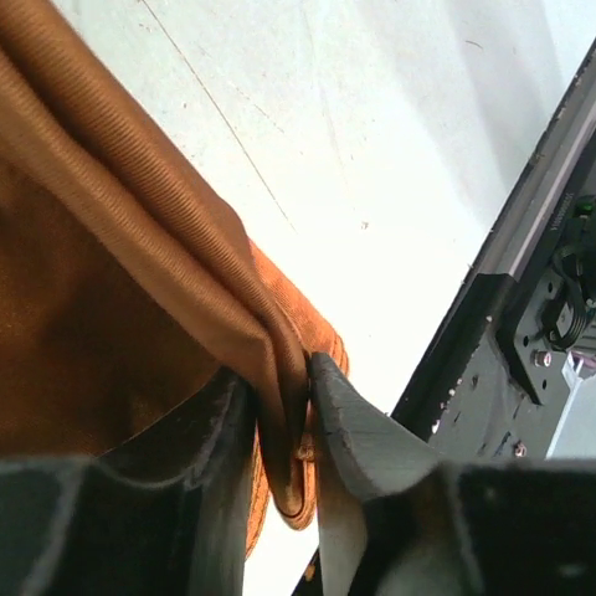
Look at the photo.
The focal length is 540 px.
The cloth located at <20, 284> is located 0.070 m from the end effector's fingertips.
